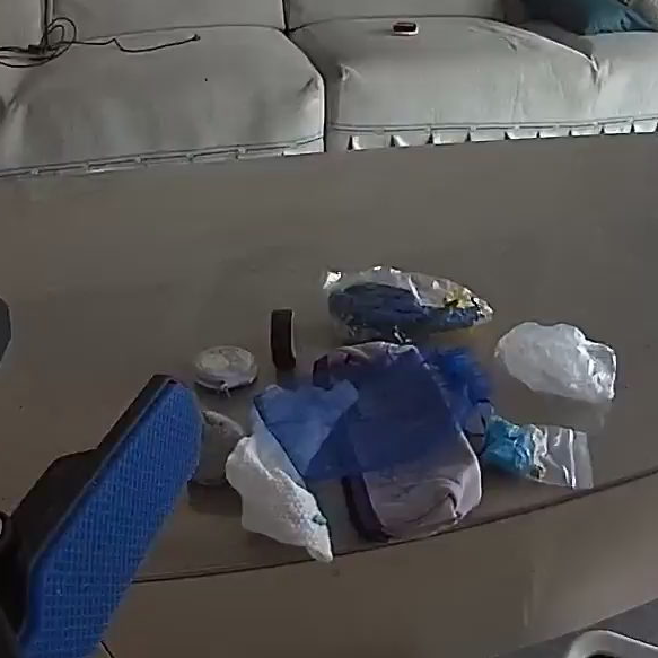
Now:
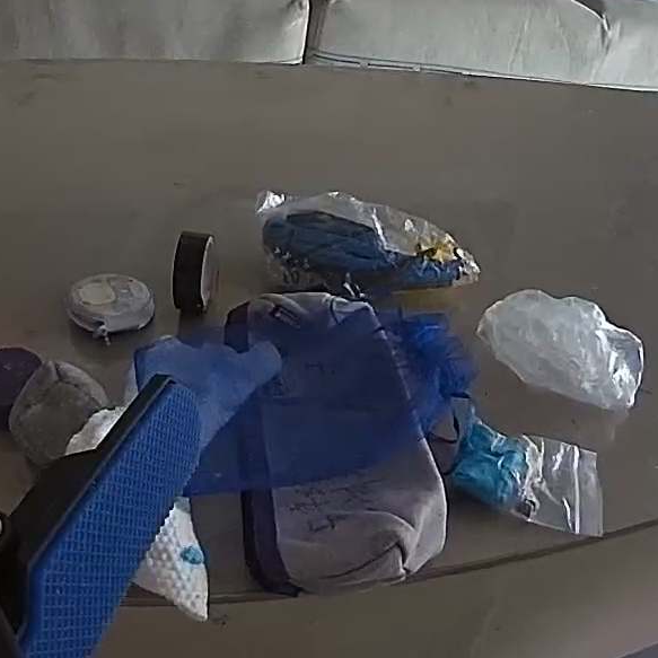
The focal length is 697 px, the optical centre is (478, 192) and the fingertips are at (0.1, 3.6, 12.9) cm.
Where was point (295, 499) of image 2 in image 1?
[379, 480]
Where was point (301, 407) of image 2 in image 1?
[375, 421]
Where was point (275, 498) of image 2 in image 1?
[366, 480]
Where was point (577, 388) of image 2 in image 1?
[567, 389]
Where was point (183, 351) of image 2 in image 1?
[286, 395]
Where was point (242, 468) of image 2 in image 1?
[340, 463]
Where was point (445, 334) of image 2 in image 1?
[470, 360]
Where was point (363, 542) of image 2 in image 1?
[428, 497]
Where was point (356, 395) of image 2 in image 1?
[412, 410]
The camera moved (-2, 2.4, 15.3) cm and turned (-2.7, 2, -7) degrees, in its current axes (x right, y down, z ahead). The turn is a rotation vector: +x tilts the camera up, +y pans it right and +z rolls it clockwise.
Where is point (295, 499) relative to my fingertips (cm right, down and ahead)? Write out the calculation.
Same point in image 1: (379, 480)
Lens distortion: noticeable, but triangulation still works here
Corrected for the turn = (379, 480) rotated by (2.7, -2, 7) degrees = (324, 429)
Shift in y = 429 - 499 = -70 px
Pixels from centre = 429 - 192 = 237 px
Depth = (focal length · move down - pixels from centre · move ahead) / shift = (697 · 2.4 - 237 · 15.3) / (-70) = (1672.8 - 3626.1) / (-70) = -1953.3 / (-70) = 27.9 cm
Right of the camera ≈ -8.1 cm
Down from the camera ≈ 13.6 cm
Offset = (right, down, depth) - fingertips = (-8.1, 13.6, 27.9) - (0.1, 3.6, 12.9) = (-8.2, 10.0, 15.0) cm
Would the fingertips close on that exact spot? no
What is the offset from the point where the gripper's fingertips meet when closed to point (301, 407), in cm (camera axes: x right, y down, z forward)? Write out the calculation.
Same point in image 1: (375, 421)
Lens distortion: too large to triangulate
Depth ≈ 33.4 cm
Right of the camera ≈ -9.0 cm
Down from the camera ≈ 10.9 cm
Offset = (right, down, depth) - fingertips = (-9.0, 10.9, 33.4) - (0.1, 3.6, 12.9) = (-9.1, 7.3, 20.5) cm
Would the fingertips close on that exact spot? no
